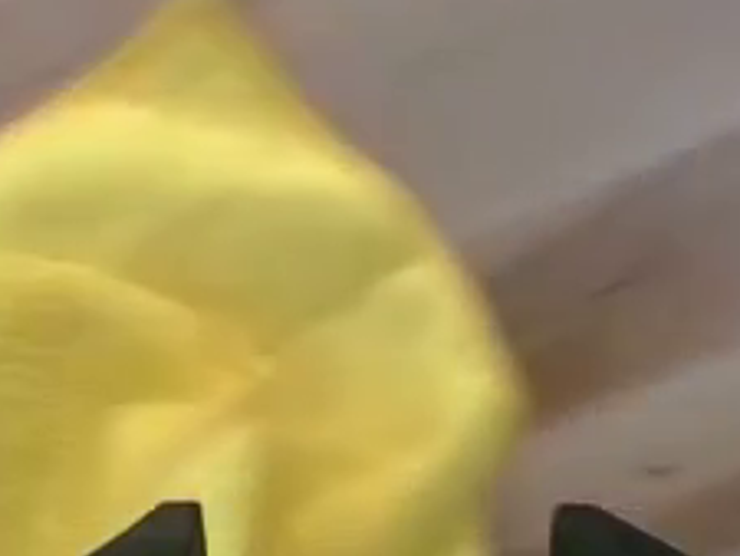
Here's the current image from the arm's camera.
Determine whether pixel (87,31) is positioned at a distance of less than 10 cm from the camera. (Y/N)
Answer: N.
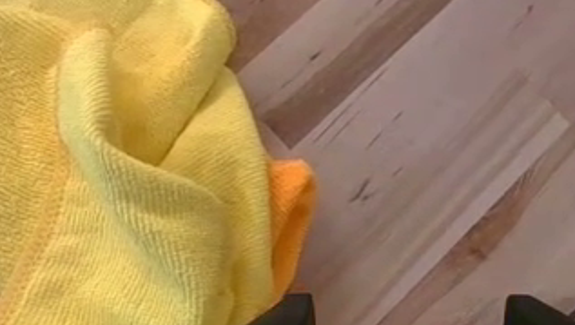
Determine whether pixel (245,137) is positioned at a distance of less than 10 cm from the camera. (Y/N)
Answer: N.
